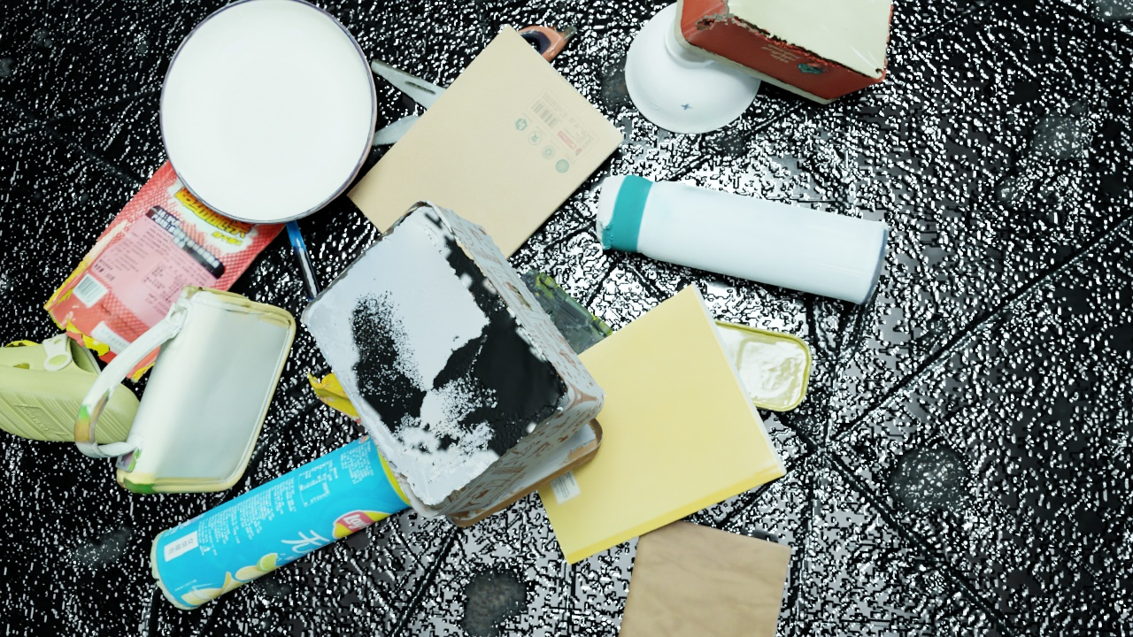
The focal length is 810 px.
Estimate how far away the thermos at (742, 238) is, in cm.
65.2
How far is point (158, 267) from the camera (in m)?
0.680
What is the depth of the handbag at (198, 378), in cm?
63.5
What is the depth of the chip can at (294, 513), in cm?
66.3
